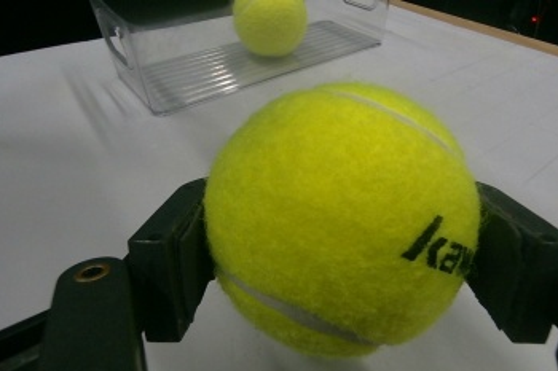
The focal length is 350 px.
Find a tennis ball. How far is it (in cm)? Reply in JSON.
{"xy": [341, 201], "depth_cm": 5.0}
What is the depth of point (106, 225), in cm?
17.5
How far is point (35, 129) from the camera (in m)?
0.236
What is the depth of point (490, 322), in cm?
14.0
